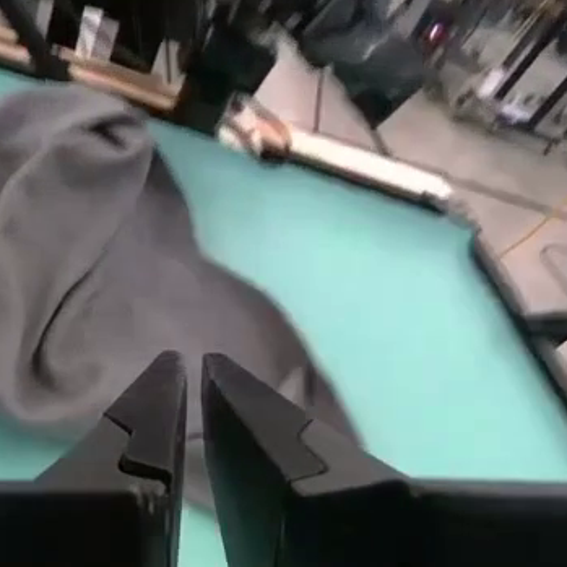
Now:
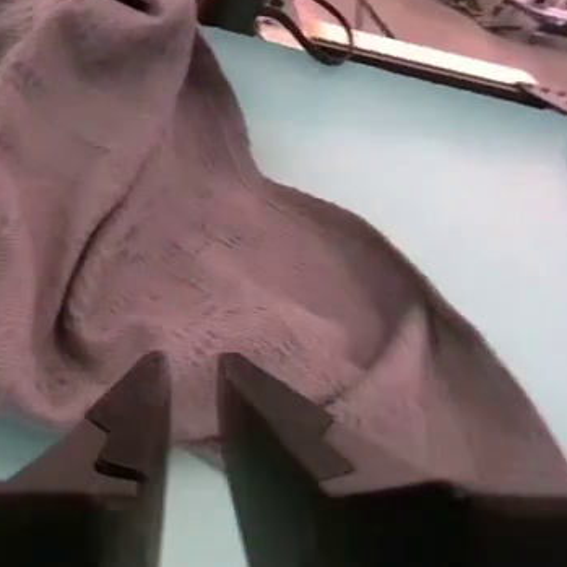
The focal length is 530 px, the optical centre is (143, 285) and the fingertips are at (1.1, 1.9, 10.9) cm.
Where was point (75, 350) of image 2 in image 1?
[46, 376]
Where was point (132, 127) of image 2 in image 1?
[101, 224]
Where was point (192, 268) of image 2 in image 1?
[137, 324]
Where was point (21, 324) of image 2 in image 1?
[11, 356]
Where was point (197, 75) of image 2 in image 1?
[156, 180]
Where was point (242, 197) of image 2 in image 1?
[180, 271]
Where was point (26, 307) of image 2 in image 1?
[15, 345]
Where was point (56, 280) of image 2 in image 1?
[37, 326]
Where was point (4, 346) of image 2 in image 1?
out of view
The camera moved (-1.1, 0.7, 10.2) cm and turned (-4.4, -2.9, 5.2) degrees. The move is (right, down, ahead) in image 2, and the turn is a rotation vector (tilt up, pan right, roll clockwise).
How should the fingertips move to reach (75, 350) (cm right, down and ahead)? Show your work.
Same point in image 1: (46, 376)
Lens distortion: small, but the point shifts too little to triangulate reliably
Estimated depth ~ 21.9 cm
Right of the camera = (x - centre x) * depth / focal length = (75 - 143) * 21.9 / 530 = -2.8 cm
Down from the camera = (y - centre y) * depth / focal length = (350 - 285) * 21.9 / 530 = 2.7 cm
From the fingertips = (right, down, depth) - fingertips = (-2.8, 2.7, 21.9) - (1.1, 1.9, 10.9) = (-3.9, 0.8, 11.0) cm
Would the fingertips close on that exact spot? no
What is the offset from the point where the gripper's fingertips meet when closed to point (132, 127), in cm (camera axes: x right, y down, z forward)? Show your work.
Same point in image 1: (101, 224)
Lens distortion: small
Corrected for the turn = (101, 224) rotated by (4.4, 2.9, -5.2) degrees = (120, 186)
Parallax in y = 186 - 127 = 59 px
Pixels from centre = 186 - 285 = -99 px
Depth = (focal length * move down - pixels from centre * move ahead) / parallax = (530 * 0.7 - (-99) * 10.2) / 59 = (371 - (-1009.8)) / 59 = 1380.8 / 59 = 23.4 cm
Right of the camera = (x - centre x) * depth / focal length = (132 - 143) * 23.4 / 530 = -0.5 cm
Down from the camera = (y - centre y) * depth / focal length = (127 - 285) * 23.4 / 530 = -7.0 cm
From the fingertips = (right, down, depth) - fingertips = (-0.5, -7.0, 23.4) - (1.1, 1.9, 10.9) = (-1.6, -8.9, 12.5) cm
Would the fingertips close on that exact spot? no
